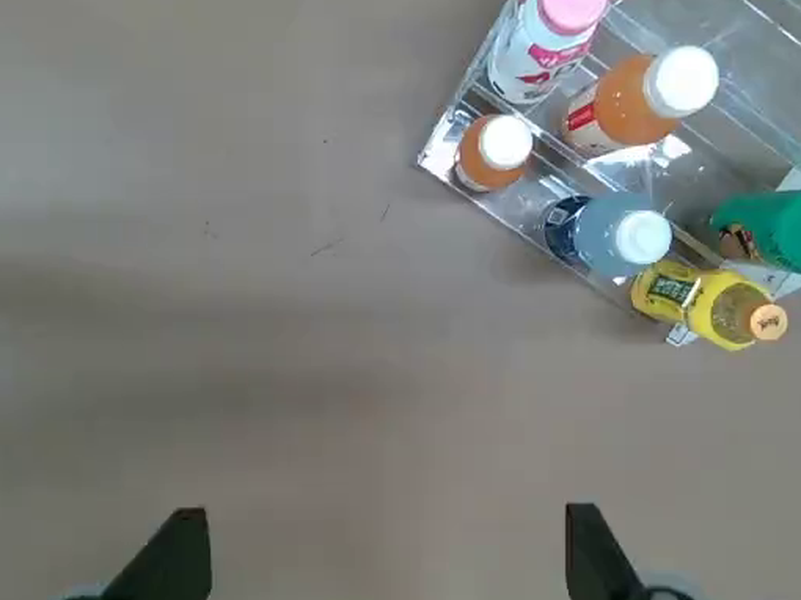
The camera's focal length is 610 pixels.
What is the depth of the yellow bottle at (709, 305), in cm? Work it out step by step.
True size ≈ 5.9 cm
Opposite edges: (698, 333), (725, 270)
Size in the image = sqrt((725 - 698)^2 + (333 - 270)^2) = 69 px
Depth = focal length * true size / size in the image = 610 * 5.9 / 69 = 52.2 cm
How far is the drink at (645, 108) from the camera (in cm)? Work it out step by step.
True size ≈ 5.9 cm
Opposite edges: (616, 66), (664, 136)
Size in the image = sqrt((664 - 616)^2 + (136 - 66)^2) = 85 px
Depth = focal length * true size / size in the image = 610 * 5.9 / 85 = 42.3 cm
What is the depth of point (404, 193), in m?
0.658
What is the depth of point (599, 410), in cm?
68.9
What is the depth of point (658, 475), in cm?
69.9
